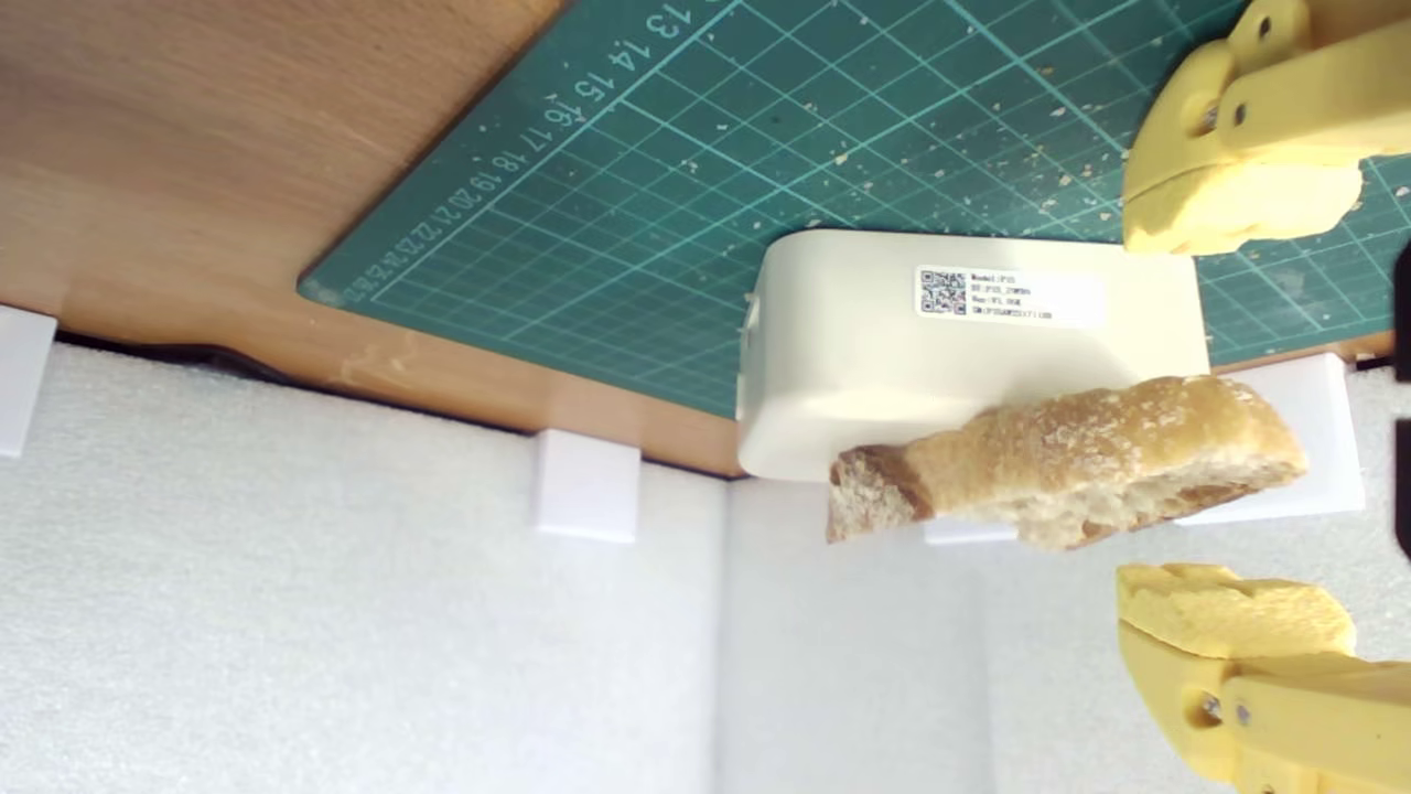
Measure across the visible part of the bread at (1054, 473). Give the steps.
True size ~ 13.6 cm
Opposite edges: (829, 512), (1291, 433)
Size in pixels = sqrt((1291 - 829)**2 + (512 - 433)**2) = 469 px
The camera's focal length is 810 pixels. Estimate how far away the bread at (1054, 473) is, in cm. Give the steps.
Distance = focal length * true size / size in pixels = 810 * 13.6 / 469 = 23.5 cm
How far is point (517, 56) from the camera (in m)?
0.198
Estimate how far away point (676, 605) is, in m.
0.590
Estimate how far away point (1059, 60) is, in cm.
18.4
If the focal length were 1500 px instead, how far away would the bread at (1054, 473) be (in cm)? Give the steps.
Distance = focal length * true size / size in pixels = 1500 * 13.6 / 469 = 43.5 cm
